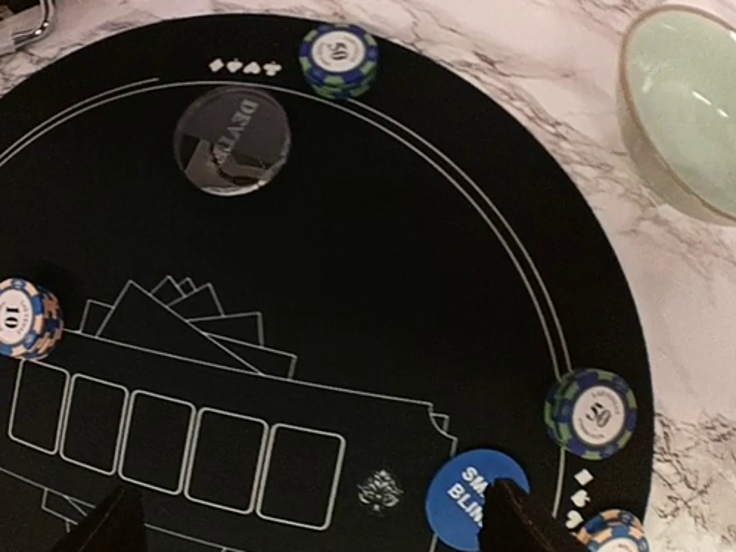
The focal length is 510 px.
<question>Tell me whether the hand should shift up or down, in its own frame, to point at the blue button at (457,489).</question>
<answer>down</answer>
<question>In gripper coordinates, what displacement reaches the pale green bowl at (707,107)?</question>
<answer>right 8.5 in, up 2.7 in, forward 6.3 in</answer>
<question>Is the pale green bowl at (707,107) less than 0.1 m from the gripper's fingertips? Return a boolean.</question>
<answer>false</answer>
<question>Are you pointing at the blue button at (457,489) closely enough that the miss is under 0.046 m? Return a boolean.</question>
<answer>false</answer>
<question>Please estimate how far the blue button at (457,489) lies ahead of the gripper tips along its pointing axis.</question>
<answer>3.1 in</answer>
